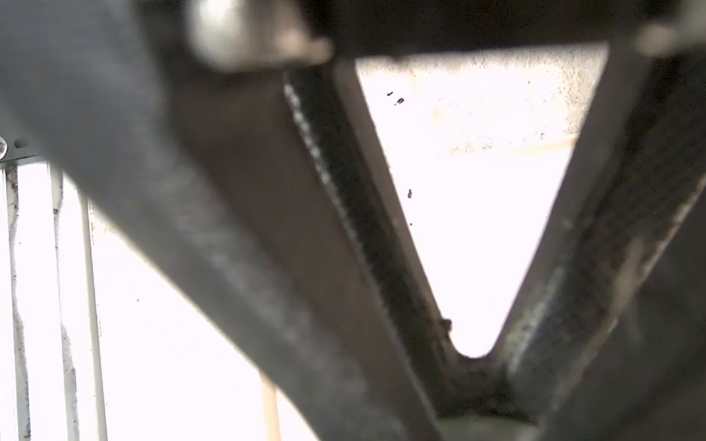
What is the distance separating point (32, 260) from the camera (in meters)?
0.29

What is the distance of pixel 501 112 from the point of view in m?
0.28

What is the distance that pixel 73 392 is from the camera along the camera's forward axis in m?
0.28

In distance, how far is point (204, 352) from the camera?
282mm

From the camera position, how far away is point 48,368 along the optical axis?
0.28m

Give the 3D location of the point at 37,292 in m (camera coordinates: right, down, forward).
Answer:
(-0.199, 0.042, 0.291)

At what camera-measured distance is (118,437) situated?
0.28 meters

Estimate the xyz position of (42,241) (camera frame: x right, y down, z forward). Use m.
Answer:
(-0.200, 0.012, 0.295)

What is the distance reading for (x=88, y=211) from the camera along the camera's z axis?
0.30m

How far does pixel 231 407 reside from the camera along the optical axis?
0.909 feet

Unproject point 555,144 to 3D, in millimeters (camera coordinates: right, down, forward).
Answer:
(128, -45, 276)

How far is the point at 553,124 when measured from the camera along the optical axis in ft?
0.92

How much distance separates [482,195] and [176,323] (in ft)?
0.67

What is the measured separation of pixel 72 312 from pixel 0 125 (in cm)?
12.6

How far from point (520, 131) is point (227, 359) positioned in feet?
0.75
